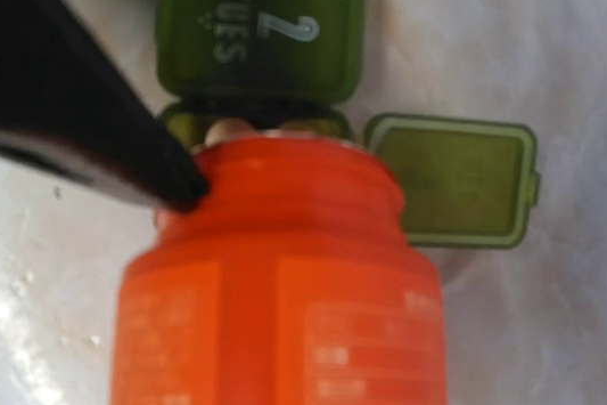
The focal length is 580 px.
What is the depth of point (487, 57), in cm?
14.3
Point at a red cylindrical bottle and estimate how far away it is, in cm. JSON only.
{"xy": [280, 349], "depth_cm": 6.4}
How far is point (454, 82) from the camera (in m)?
0.14
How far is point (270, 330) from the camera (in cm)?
6.5
